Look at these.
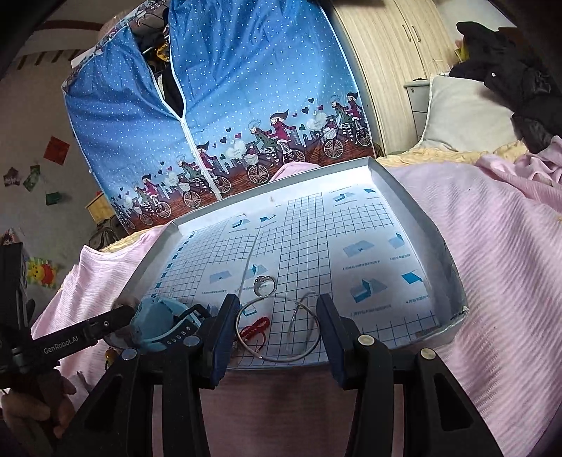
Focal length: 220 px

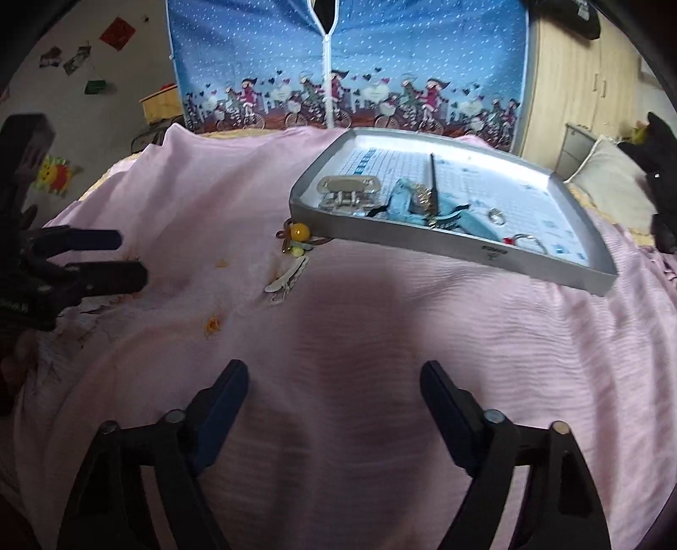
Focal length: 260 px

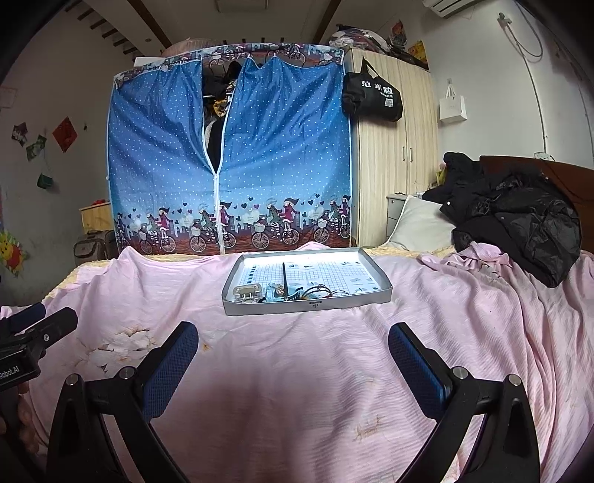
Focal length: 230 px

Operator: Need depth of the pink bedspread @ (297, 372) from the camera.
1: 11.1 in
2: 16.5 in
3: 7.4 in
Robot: 1
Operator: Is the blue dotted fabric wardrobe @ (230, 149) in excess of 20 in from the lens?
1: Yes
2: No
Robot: 1
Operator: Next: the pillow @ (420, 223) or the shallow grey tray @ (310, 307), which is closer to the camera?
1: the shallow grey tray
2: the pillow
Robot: 1
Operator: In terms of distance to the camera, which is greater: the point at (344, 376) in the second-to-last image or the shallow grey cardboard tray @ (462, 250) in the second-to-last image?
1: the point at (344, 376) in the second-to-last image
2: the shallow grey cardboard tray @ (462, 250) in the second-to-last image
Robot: 2
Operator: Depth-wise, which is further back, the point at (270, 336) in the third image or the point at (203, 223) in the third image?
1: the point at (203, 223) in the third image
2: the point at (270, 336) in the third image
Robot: 1
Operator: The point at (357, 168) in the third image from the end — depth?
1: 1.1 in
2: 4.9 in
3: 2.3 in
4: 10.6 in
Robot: 4
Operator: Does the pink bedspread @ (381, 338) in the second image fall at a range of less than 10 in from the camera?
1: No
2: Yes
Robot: 2
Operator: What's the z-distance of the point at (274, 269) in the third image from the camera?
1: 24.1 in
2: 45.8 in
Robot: 1
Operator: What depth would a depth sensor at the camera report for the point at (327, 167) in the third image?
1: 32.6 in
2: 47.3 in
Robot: 2
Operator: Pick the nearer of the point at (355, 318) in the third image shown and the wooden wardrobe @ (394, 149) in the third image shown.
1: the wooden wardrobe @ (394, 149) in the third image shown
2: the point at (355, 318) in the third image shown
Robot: 2
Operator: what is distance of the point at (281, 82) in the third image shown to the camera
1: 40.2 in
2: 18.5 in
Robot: 1
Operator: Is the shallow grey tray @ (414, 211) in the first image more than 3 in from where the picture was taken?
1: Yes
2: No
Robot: 1
